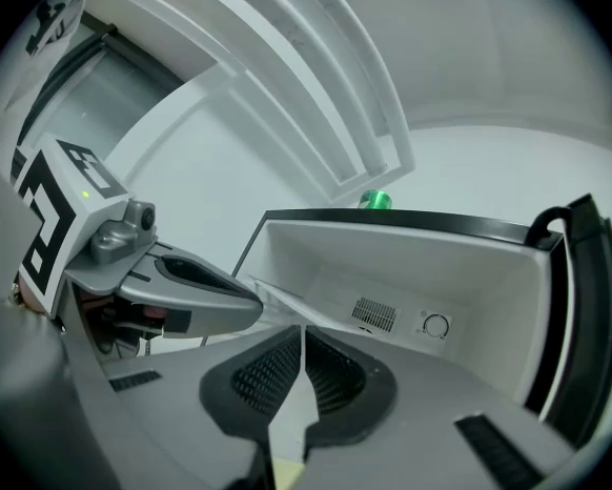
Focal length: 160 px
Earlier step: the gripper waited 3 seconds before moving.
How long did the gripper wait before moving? The gripper waited 3 seconds before moving.
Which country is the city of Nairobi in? Kenya
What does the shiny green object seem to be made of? Shiny metal
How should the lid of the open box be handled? Move it slowly and gently
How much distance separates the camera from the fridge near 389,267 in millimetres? 227 millimeters
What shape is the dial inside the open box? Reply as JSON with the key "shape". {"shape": "round"}
